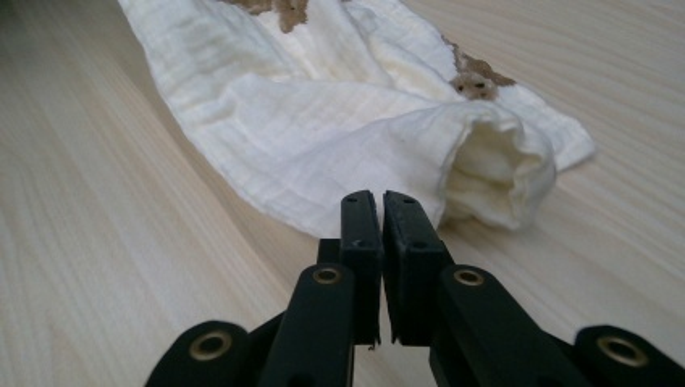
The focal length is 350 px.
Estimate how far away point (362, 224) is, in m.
0.083
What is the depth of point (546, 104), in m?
0.185
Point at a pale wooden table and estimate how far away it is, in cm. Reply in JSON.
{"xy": [97, 266], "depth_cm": 16.0}
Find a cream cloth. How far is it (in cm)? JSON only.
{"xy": [323, 113], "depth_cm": 16.8}
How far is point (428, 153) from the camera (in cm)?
11.5
